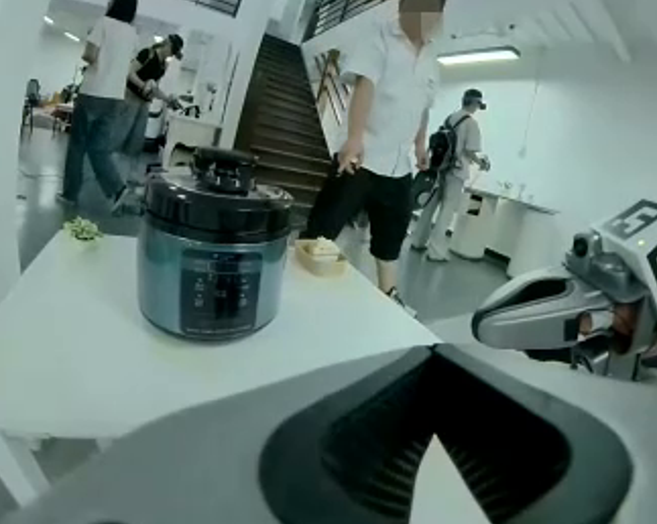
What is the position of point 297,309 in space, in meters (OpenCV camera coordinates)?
(-0.066, 0.102, 0.687)

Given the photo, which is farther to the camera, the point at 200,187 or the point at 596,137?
the point at 596,137

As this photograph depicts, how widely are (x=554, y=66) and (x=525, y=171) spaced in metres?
1.287

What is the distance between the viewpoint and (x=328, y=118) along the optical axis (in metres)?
4.347

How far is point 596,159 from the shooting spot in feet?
6.733

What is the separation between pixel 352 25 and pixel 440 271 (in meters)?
3.883

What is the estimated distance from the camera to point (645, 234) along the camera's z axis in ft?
0.478

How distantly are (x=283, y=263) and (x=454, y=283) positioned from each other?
7.006 feet

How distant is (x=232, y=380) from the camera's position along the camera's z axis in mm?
464

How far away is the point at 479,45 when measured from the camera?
9.481ft

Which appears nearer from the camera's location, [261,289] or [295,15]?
[261,289]

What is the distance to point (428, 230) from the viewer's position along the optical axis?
3.096 m

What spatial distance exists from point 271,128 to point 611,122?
3887 millimetres

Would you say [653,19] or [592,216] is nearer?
[653,19]

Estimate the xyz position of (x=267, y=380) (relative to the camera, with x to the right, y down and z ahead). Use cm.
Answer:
(-9.5, 17.9, 47.8)

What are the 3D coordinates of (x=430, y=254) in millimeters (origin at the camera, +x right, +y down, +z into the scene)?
(1038, -55, 3067)

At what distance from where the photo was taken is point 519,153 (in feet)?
9.180

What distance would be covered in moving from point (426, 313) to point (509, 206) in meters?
1.998

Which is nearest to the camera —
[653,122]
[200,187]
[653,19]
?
[200,187]

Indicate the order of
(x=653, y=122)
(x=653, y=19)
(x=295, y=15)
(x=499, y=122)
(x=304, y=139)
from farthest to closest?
(x=295, y=15), (x=304, y=139), (x=499, y=122), (x=653, y=122), (x=653, y=19)

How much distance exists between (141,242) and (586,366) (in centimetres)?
57.7

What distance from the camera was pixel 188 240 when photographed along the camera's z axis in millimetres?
424

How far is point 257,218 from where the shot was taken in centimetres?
46.0
